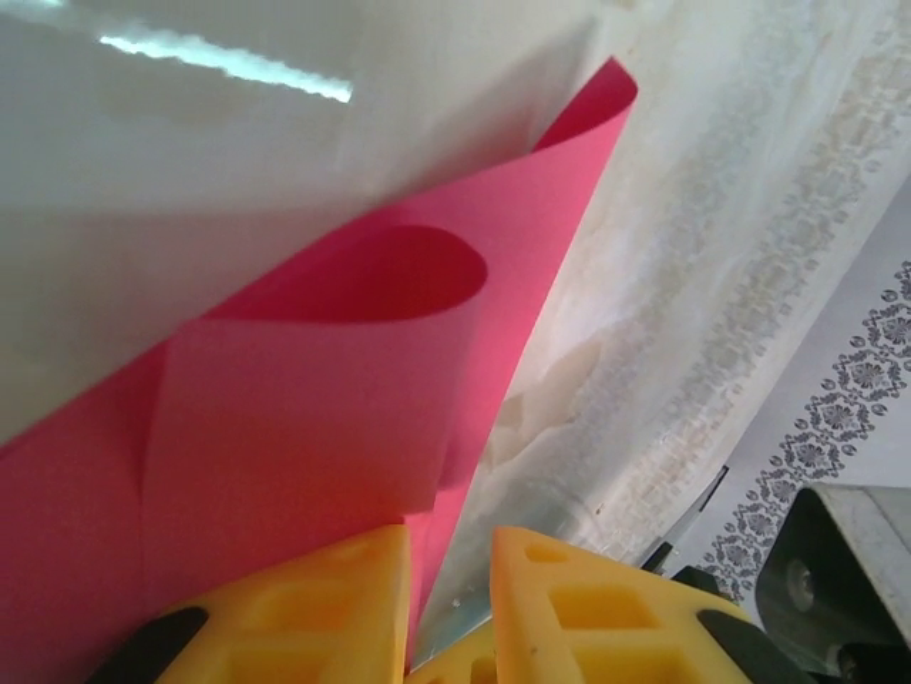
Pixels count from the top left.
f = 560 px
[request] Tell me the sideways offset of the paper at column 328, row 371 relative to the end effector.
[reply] Probably 1.3 centimetres left.
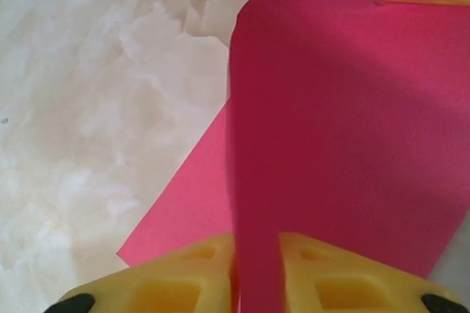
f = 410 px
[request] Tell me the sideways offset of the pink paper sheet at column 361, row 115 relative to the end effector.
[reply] Probably 3.5 centimetres right.
